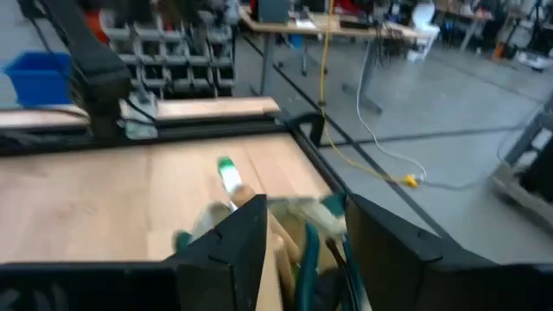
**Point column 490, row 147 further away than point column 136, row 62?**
Yes.

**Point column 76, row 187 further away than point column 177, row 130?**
No.

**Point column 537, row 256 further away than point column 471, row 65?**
No.

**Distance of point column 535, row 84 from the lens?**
About 465 cm.

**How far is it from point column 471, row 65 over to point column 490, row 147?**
My estimate is 349 cm.

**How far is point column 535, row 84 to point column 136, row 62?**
roughly 602 cm

